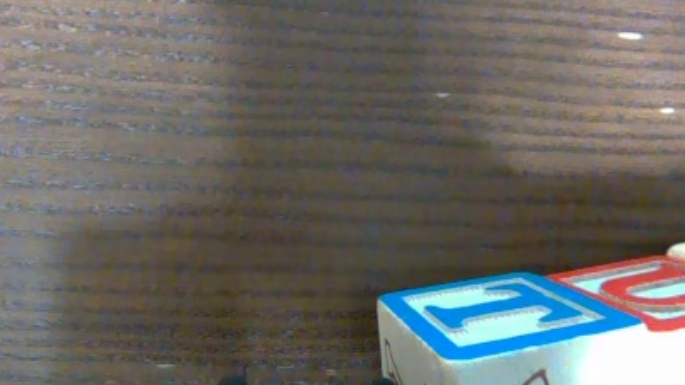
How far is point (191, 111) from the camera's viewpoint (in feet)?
0.339

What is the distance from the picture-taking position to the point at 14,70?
3.84 inches

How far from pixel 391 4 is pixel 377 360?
0.070 m

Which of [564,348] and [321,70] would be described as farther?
[321,70]

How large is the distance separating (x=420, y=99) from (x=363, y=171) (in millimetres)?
18

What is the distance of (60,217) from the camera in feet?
0.320

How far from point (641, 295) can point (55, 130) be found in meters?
0.106

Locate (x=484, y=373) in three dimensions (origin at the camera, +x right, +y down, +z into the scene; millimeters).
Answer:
(19, 25, 76)

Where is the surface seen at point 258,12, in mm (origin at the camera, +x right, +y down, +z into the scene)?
(-16, -34, 107)

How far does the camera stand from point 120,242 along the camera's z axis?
0.325 ft

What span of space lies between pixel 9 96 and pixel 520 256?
10.2 centimetres

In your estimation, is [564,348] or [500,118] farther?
[500,118]

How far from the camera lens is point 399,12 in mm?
112

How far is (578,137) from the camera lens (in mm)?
118

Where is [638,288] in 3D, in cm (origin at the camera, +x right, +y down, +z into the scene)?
(5.1, 1.7, 9.8)

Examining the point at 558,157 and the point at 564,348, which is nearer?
the point at 564,348

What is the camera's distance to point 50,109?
0.098m

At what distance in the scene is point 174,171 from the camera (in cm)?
10.2

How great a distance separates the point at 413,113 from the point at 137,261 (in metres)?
0.060

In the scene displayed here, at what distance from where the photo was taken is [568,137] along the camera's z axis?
0.386 ft

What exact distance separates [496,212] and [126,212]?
0.072 metres
